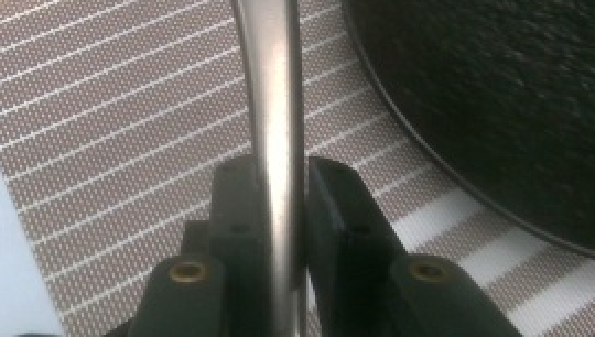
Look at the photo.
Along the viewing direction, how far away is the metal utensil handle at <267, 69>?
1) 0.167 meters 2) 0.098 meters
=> 2
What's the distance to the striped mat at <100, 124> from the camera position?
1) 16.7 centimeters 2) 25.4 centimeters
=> 1
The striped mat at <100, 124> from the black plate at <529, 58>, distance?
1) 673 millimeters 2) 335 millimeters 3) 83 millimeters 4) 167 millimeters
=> 4
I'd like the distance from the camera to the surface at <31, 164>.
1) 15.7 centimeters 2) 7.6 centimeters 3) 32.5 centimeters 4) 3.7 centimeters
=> 1
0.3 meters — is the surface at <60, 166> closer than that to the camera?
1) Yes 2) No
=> 1
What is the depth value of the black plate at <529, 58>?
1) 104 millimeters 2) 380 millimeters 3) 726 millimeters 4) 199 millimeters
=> 4
